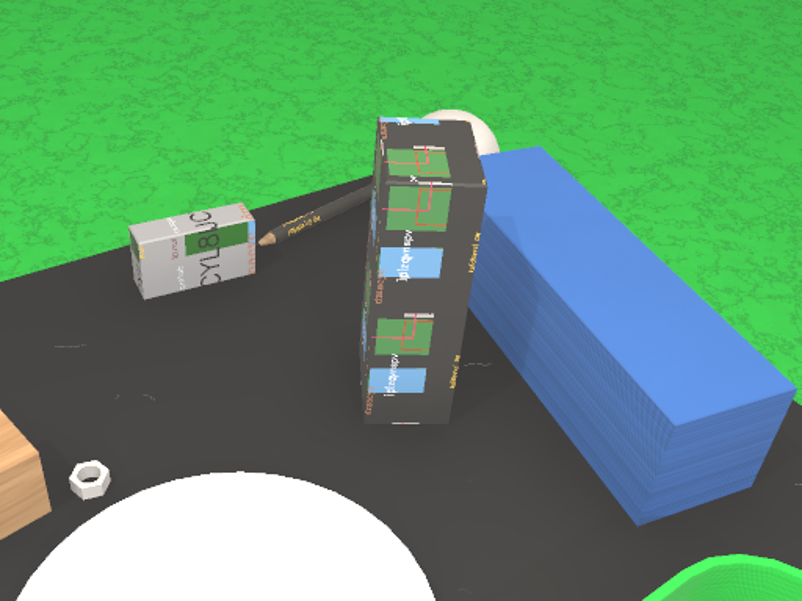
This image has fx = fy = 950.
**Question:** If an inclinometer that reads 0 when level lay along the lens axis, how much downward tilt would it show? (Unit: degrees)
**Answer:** About 38 deg.

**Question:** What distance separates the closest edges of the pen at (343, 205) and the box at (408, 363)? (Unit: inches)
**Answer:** About 3.6 inches.

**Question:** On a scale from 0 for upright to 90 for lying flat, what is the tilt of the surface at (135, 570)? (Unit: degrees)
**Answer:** About 61 deg.

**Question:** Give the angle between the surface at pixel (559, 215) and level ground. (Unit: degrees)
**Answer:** About 0 deg.

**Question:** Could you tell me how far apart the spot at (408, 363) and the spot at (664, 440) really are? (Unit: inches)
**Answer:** About 4.1 inches.

